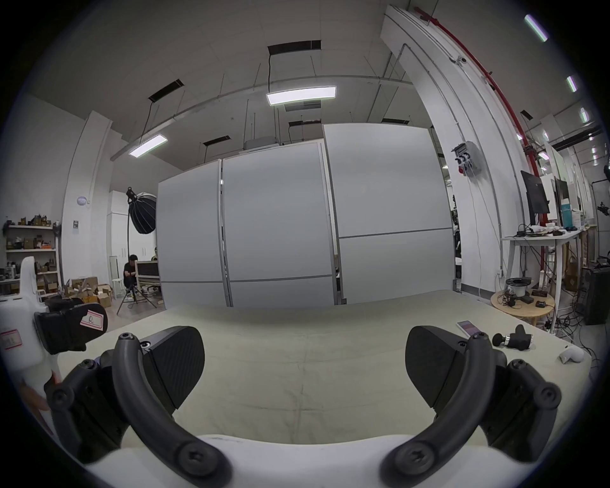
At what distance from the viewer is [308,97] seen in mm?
2595

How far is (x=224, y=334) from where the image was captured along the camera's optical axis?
0.746 meters

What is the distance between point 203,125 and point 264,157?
5.833m

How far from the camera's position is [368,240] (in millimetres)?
1473

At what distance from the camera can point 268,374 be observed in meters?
0.473

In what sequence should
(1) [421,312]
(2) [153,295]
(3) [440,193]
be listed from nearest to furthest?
(1) [421,312], (3) [440,193], (2) [153,295]

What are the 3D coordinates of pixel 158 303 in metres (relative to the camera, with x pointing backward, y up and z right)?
(-2.624, -1.149, -2.833)

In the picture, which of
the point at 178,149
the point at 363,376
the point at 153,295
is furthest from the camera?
the point at 178,149

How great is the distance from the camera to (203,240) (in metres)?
1.611

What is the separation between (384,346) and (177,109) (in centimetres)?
647.2

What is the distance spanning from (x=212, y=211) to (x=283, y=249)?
807mm

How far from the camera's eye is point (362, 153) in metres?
1.491

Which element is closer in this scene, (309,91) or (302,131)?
(309,91)

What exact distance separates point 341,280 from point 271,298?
63.7 cm

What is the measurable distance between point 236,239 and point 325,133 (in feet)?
4.301

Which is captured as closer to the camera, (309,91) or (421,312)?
(421,312)

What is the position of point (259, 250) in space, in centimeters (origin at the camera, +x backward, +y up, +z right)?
(-157.0, -5.6, -40.0)

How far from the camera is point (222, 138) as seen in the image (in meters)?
6.059

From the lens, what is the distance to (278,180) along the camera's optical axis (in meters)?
1.566

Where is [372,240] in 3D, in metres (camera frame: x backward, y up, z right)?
(-1.470, 0.032, 0.571)

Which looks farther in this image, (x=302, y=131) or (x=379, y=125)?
(x=302, y=131)

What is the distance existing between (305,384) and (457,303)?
90.1 cm

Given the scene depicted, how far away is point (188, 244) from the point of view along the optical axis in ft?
5.344
